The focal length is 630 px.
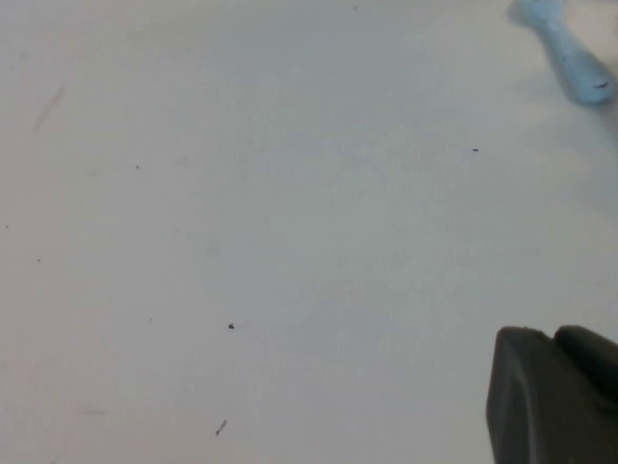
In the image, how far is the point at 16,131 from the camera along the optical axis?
16.87 inches

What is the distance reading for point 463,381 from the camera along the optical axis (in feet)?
0.87

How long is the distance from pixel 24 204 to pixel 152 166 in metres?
0.08

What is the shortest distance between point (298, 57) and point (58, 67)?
0.18m

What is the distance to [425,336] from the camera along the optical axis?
284 millimetres

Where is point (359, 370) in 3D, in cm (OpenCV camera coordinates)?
(2.2, 6.0, 27.5)

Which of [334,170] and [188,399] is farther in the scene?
[334,170]

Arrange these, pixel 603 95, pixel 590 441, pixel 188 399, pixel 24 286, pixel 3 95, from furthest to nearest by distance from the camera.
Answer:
pixel 3 95
pixel 603 95
pixel 24 286
pixel 188 399
pixel 590 441

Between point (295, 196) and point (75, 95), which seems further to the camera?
point (75, 95)

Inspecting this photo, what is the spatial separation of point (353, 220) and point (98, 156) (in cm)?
17.3

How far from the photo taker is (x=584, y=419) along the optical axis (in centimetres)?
8.4

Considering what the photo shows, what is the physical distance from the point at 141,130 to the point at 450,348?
0.25 m

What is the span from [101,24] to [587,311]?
0.43m

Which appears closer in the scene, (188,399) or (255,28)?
(188,399)

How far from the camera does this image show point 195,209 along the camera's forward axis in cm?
36.0

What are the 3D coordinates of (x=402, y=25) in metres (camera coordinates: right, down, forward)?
(0.070, -0.155, 0.485)

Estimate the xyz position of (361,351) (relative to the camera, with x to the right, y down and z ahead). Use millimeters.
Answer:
(23, 53, 282)

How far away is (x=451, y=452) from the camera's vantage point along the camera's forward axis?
0.24 m

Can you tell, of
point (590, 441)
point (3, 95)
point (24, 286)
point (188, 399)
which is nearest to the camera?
point (590, 441)

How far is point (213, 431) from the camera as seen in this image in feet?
0.86

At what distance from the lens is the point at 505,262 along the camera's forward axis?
31.0 centimetres

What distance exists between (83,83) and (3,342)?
22.7 centimetres

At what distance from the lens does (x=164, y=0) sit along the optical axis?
548 mm
